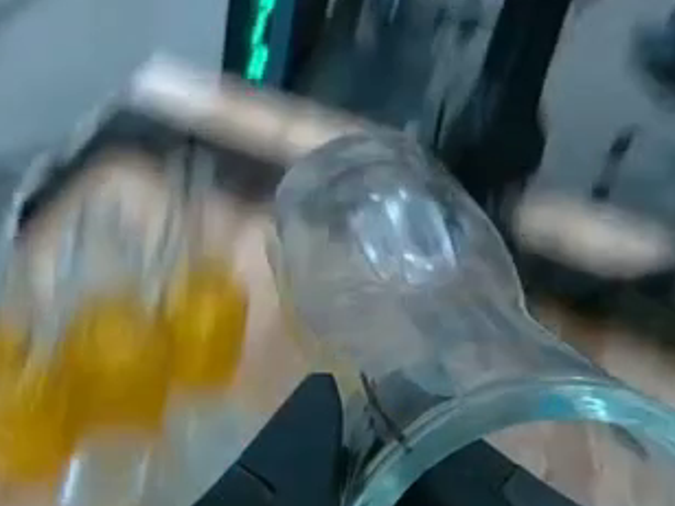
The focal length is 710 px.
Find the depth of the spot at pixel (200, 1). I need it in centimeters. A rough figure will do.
About 297 centimeters from the camera.
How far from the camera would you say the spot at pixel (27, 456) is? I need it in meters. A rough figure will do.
0.41 meters from the camera.
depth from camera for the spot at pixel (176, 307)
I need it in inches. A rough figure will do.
Roughly 18 inches from the viewpoint.
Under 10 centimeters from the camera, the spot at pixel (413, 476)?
yes
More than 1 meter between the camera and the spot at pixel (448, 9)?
yes
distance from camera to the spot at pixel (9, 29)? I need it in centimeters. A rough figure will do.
253 centimeters.
